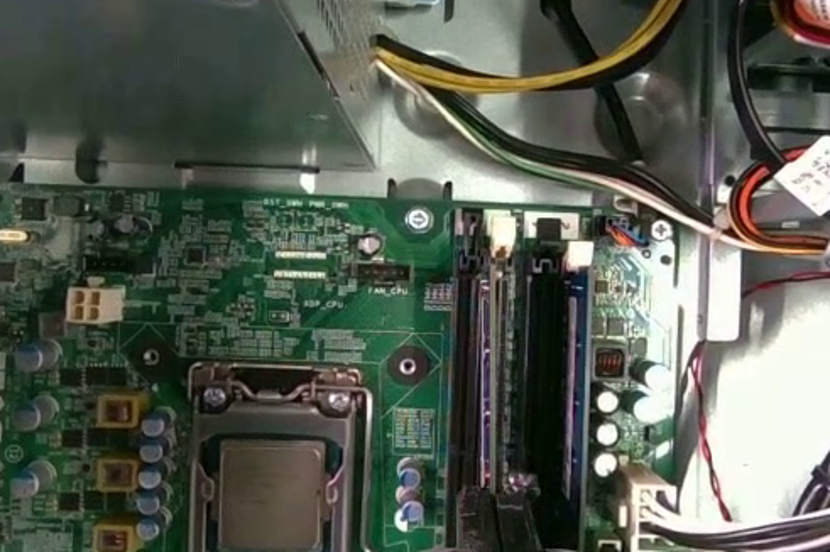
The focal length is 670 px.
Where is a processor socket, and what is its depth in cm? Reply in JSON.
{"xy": [273, 490], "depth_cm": 19.1}
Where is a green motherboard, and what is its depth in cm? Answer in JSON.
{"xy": [303, 277], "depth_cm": 19.9}
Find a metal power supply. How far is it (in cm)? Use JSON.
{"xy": [83, 26], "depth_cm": 8.3}
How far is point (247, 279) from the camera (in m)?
0.198
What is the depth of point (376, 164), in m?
0.203
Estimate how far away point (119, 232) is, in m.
0.197
